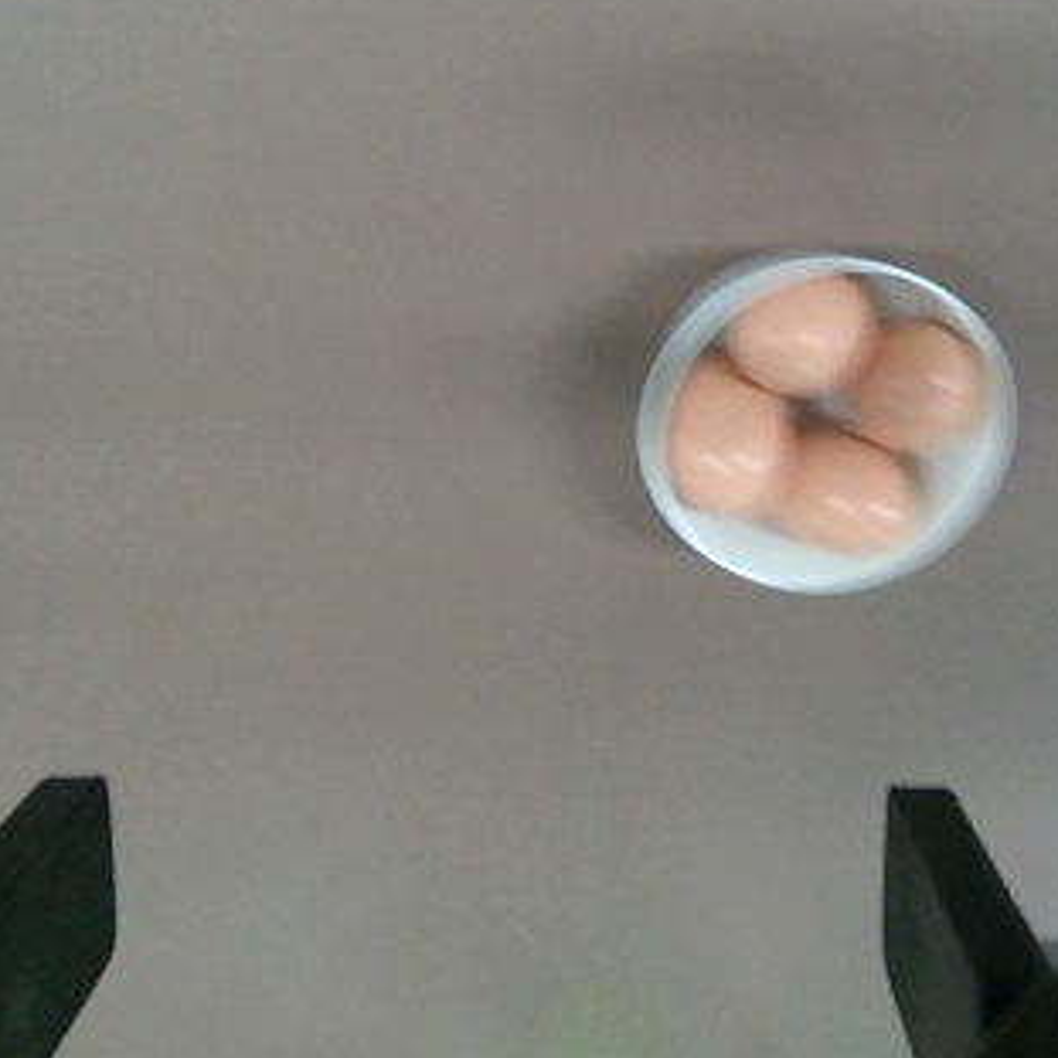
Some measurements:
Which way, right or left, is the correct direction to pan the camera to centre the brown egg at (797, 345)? right
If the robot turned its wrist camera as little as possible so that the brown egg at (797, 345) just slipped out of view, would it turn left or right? left
